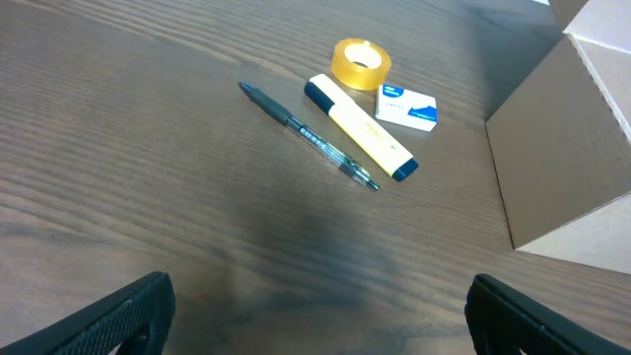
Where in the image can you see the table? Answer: 315,320
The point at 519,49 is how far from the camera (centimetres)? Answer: 41 cm
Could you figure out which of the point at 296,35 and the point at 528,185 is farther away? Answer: the point at 296,35
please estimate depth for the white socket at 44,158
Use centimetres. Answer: I can't tell, because I don't see any white socket.
